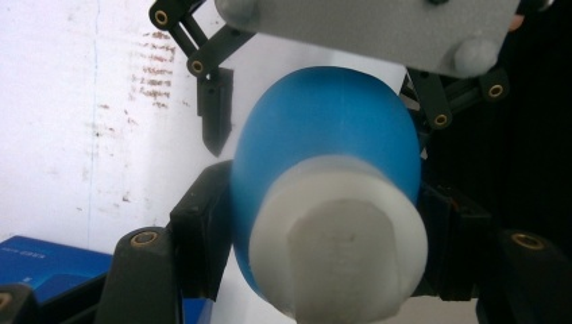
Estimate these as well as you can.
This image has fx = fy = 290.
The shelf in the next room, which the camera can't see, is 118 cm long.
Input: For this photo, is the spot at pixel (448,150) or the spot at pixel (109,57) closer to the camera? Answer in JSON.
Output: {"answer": "spot at pixel (109,57)"}
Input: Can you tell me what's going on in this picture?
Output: A robot gripper with black jointed fingers is around a blue object with a white end, above a white surface with brownish marks on it.
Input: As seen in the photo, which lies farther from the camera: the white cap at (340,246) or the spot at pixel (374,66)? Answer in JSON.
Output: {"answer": "spot at pixel (374,66)"}
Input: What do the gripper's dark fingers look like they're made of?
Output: They look like black plastic, with brass-coloured fasteners at the joints.
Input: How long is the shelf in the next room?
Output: 118 cm
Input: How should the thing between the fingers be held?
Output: Gently, by its rounded sides.
